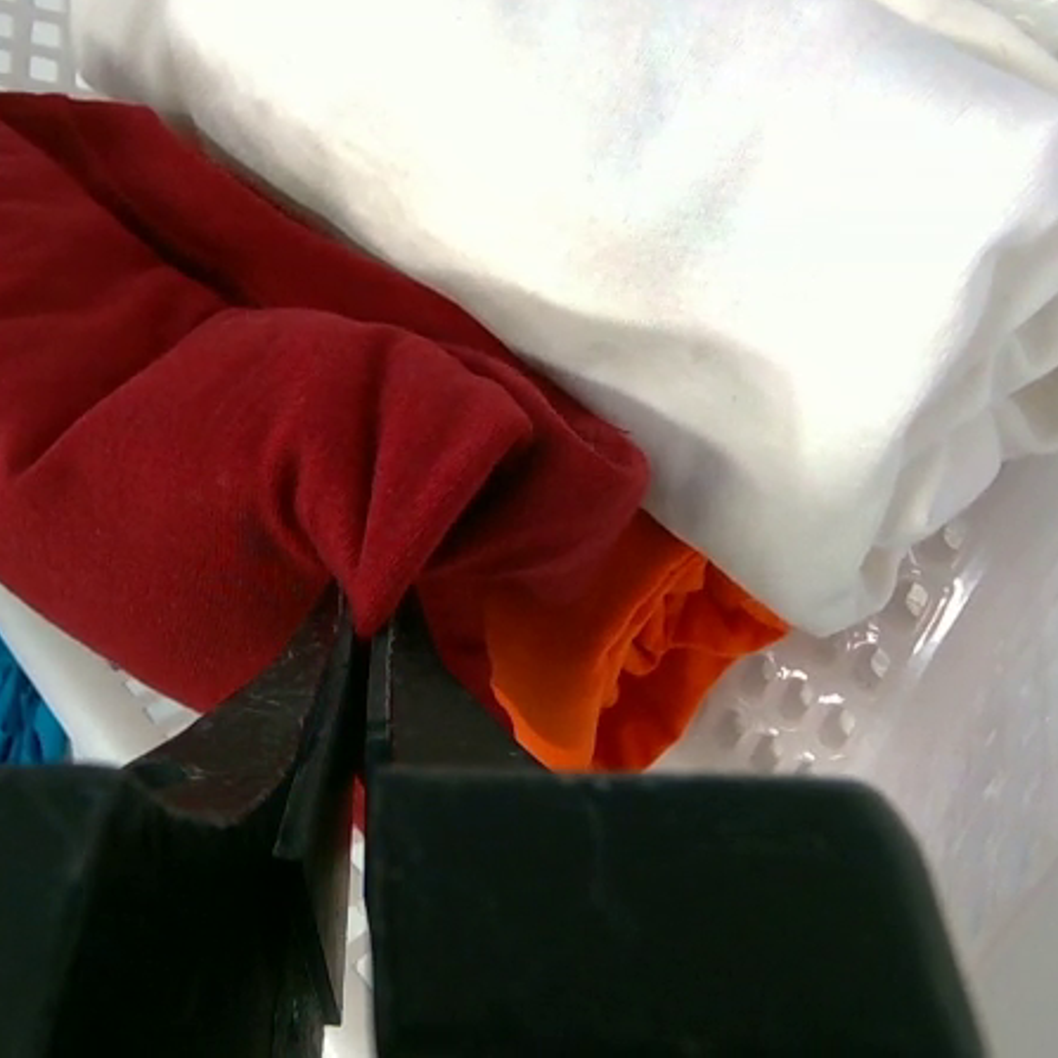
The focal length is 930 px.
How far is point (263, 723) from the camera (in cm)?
8.8
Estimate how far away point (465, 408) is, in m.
0.134
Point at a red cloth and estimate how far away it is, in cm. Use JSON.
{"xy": [166, 408], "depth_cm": 15.7}
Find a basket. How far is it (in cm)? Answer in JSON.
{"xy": [983, 701], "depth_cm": 17.5}
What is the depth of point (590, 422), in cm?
15.0
